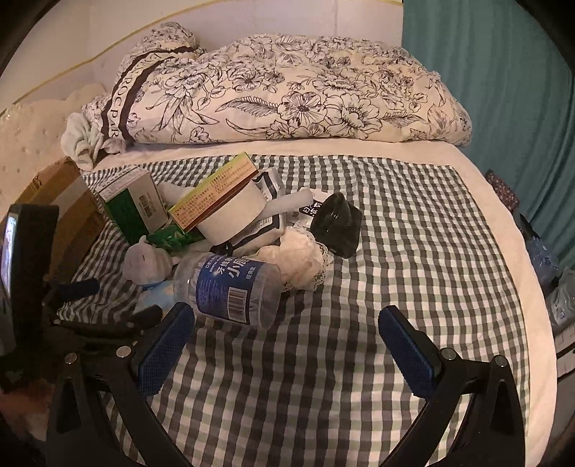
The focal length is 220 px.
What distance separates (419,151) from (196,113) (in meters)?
0.524

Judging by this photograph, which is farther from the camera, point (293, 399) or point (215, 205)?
point (215, 205)

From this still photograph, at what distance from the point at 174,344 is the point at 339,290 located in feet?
0.565

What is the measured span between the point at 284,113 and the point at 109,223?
0.411 meters

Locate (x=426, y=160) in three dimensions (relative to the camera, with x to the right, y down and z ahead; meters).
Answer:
(0.307, -0.177, 0.397)

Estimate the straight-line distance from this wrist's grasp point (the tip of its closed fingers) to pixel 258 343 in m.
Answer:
0.076

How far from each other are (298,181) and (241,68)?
0.342 metres

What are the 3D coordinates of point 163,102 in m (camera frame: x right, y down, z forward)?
(-0.294, -0.329, 0.388)

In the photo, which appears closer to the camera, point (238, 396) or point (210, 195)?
point (238, 396)

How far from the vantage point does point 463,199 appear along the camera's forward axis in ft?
0.960

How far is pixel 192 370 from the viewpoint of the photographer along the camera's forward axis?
0.170 m

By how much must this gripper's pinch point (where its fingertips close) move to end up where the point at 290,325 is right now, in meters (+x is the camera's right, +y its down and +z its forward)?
(0.002, 0.040, 0.063)

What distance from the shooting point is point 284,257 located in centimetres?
22.0

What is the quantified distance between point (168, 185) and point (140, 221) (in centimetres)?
7.4

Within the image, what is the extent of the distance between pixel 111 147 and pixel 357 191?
2.541 feet

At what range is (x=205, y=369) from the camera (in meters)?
0.172

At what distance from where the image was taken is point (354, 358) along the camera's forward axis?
17.2 centimetres

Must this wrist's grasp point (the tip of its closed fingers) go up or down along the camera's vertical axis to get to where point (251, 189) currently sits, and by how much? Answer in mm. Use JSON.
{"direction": "up", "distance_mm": 89}

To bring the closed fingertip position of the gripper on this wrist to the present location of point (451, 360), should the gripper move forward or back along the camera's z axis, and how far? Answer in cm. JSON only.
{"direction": "back", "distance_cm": 7.2}

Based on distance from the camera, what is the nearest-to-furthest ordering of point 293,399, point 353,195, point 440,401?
point 440,401 < point 293,399 < point 353,195

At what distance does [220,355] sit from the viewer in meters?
0.179

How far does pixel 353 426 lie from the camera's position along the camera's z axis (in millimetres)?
130

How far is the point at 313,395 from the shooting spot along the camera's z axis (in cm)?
15.5

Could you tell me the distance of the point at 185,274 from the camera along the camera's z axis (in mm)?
182

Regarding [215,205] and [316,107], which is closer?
[215,205]

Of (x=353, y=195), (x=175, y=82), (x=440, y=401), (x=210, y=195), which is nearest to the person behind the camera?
(x=440, y=401)

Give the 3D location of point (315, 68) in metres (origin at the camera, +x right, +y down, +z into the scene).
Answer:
(0.072, -0.447, 0.441)
